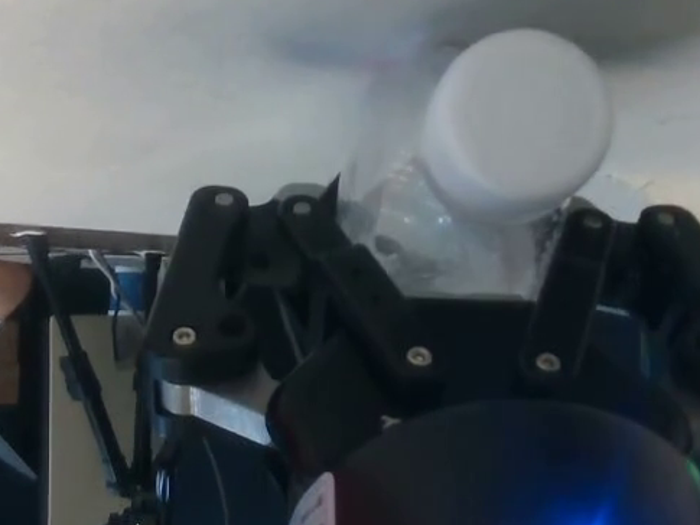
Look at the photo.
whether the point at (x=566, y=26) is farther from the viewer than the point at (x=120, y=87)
no
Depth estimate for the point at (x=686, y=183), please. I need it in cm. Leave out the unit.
43.8
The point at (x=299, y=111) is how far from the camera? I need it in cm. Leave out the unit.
31.0
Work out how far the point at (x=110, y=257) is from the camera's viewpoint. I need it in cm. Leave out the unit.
145.6
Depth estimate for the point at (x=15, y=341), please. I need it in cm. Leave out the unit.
342.1
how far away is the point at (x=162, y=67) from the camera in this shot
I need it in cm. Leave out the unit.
25.7
